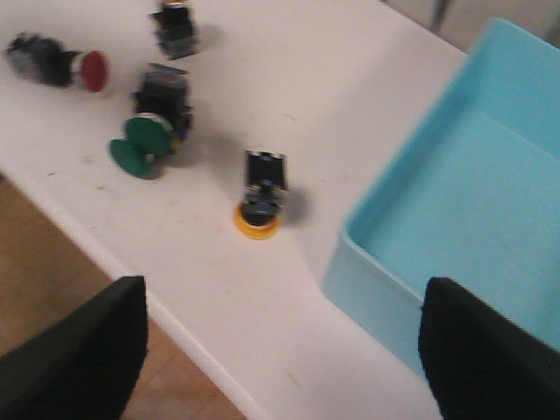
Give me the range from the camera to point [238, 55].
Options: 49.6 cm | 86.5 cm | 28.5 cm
49.6 cm
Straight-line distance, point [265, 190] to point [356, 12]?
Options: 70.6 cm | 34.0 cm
34.0 cm
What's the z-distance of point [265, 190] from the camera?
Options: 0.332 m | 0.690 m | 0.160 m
0.332 m
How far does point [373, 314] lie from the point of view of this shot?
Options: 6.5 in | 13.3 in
13.3 in
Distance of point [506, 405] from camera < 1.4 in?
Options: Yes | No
No
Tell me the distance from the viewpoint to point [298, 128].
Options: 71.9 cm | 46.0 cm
46.0 cm
